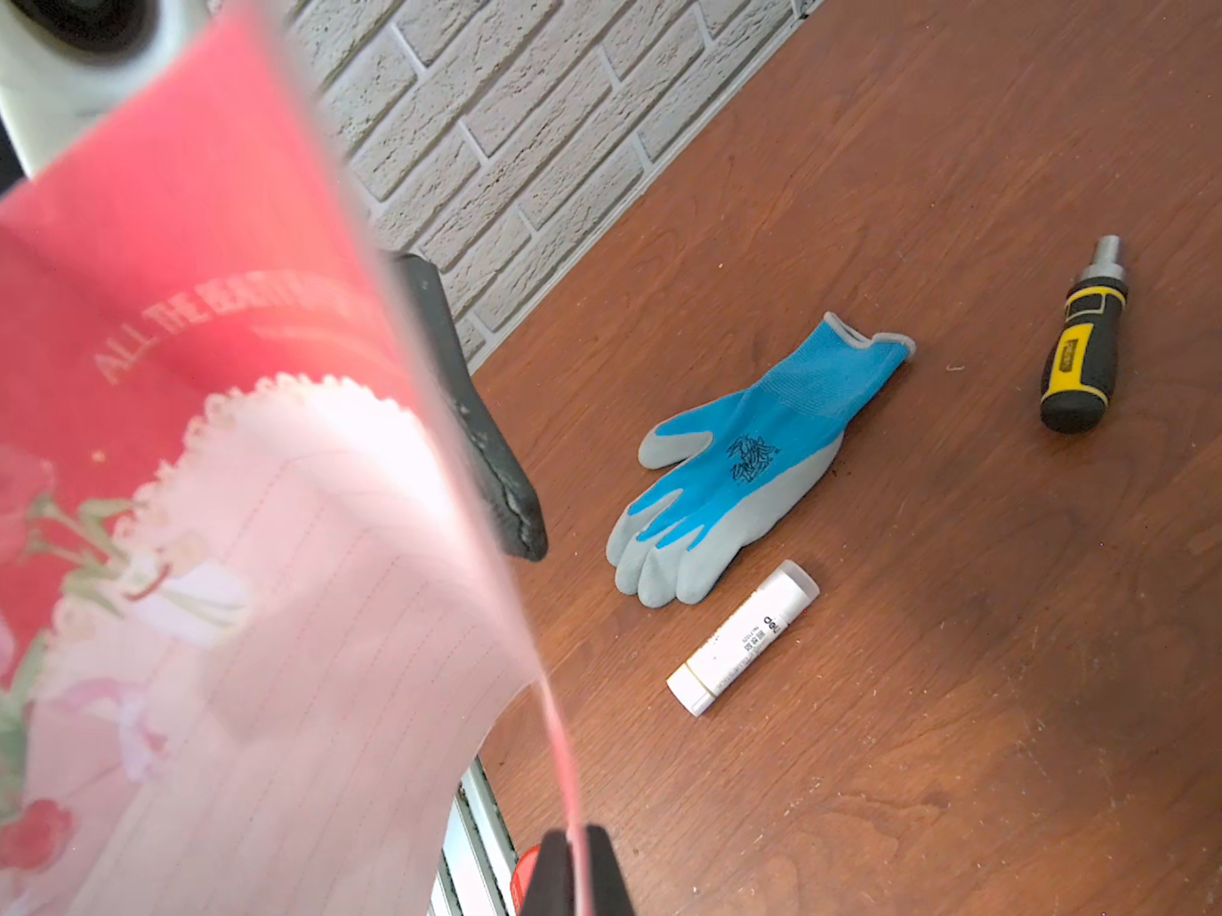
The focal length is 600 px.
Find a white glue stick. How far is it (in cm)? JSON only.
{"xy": [744, 636], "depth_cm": 33.4}
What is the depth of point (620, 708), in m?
0.38
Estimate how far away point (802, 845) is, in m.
0.29
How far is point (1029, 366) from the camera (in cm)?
34.1
